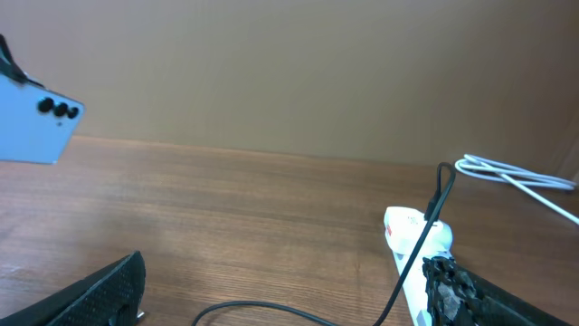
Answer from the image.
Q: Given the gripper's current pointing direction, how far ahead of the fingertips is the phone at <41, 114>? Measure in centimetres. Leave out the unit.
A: 17.7
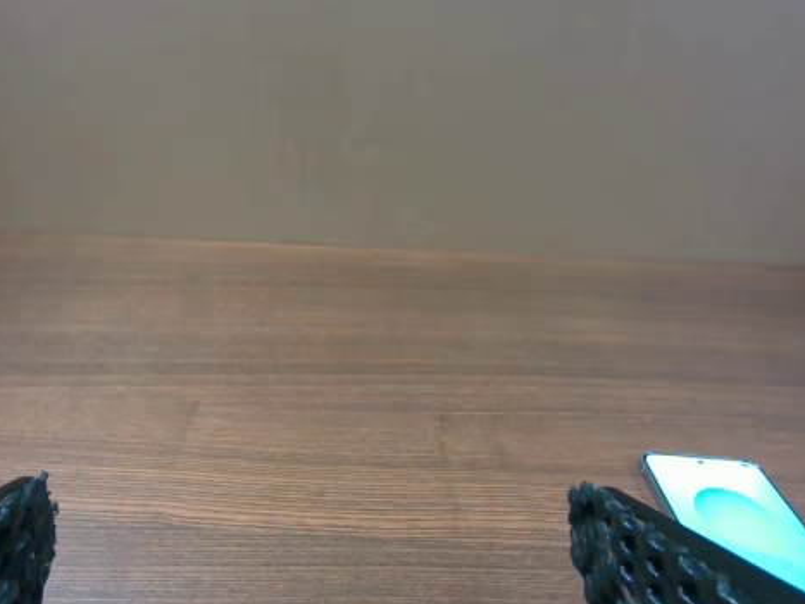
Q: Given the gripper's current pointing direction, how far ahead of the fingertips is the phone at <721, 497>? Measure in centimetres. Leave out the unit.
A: 17.1
